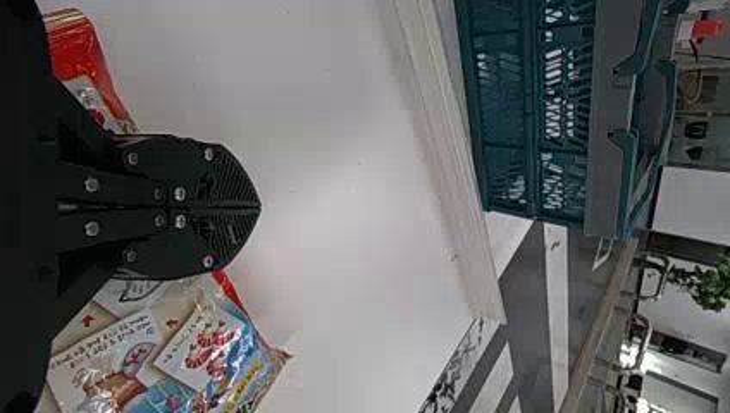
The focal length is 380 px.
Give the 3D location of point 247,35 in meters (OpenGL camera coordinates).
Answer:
(-0.073, 0.100, -0.218)

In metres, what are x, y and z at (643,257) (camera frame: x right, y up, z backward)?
(5.460, -1.053, -7.439)

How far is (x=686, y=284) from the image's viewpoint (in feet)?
21.741

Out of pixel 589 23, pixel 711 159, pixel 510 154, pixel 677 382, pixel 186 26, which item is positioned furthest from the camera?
pixel 677 382

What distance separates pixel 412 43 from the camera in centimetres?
30.1

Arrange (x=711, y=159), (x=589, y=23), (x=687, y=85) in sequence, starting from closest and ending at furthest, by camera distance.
(x=589, y=23)
(x=687, y=85)
(x=711, y=159)

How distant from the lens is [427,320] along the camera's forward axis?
440 mm

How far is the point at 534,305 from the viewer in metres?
3.396

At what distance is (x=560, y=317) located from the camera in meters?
4.269

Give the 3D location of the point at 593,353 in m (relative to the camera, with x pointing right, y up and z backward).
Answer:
(3.500, -2.348, -5.842)

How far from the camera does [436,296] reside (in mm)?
446

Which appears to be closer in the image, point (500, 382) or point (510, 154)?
point (510, 154)

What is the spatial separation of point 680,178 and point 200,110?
10419 millimetres

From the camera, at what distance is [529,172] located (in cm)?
40.6

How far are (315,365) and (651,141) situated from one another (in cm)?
49.4

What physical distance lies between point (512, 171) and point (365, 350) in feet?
0.827

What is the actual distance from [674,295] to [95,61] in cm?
1179.7

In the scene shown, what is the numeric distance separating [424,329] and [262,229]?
26.6 centimetres

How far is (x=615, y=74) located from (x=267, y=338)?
1.123ft

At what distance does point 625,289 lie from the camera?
6982 mm

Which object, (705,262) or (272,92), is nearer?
(272,92)

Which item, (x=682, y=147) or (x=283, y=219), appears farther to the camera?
(x=682, y=147)

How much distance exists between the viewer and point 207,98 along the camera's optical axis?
0.209 metres
